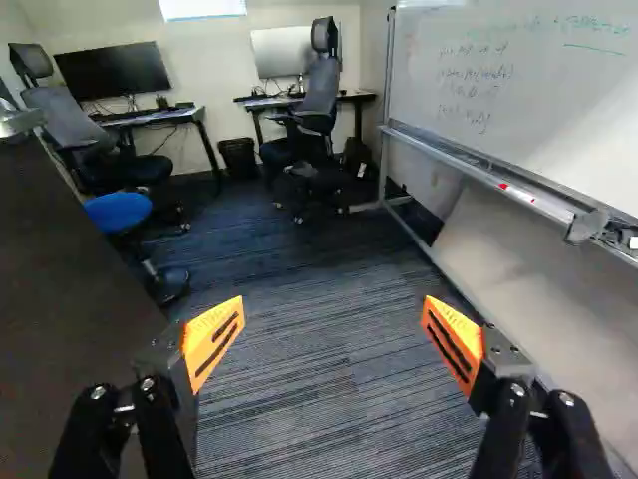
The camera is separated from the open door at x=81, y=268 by 21 inches.
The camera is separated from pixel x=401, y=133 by 55 inches.
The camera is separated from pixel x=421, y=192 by 73 inches.
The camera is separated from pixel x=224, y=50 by 86 inches.
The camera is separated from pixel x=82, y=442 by 3 inches.
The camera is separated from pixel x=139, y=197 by 46 inches.
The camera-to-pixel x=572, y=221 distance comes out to 22 inches.
